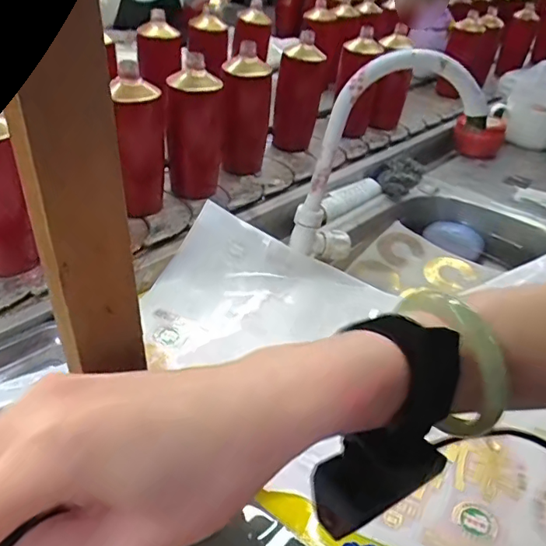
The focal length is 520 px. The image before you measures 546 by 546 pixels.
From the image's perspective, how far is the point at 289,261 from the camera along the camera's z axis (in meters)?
0.67

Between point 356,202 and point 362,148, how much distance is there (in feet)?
0.68

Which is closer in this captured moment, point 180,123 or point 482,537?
point 482,537

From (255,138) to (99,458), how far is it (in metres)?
0.77

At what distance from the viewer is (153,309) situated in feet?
2.02

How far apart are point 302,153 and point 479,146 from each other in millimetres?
425

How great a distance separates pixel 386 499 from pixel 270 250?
18.46 inches

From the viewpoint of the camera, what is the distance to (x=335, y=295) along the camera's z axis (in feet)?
2.20

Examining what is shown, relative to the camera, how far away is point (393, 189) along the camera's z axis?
901 mm

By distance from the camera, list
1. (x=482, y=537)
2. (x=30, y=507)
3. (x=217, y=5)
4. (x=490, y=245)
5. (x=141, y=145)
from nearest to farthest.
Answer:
(x=30, y=507) < (x=482, y=537) < (x=141, y=145) < (x=490, y=245) < (x=217, y=5)

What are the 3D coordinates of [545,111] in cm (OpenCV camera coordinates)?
(62.6, -37.1, 118.7)

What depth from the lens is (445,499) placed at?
0.43 meters

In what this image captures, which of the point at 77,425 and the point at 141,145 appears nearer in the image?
the point at 77,425

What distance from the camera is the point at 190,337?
582mm

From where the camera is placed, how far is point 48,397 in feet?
0.57

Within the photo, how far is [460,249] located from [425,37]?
87.9 cm

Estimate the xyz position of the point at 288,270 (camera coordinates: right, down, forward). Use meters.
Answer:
(0.020, -0.004, 0.675)

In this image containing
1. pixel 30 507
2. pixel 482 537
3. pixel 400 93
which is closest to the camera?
pixel 30 507

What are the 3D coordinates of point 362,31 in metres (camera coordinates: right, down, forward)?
(0.169, -0.455, 0.973)

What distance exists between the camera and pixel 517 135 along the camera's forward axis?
1190 mm

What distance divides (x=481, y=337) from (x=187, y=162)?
2.046 ft

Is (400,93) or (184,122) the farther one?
(400,93)

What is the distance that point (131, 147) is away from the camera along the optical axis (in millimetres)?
708
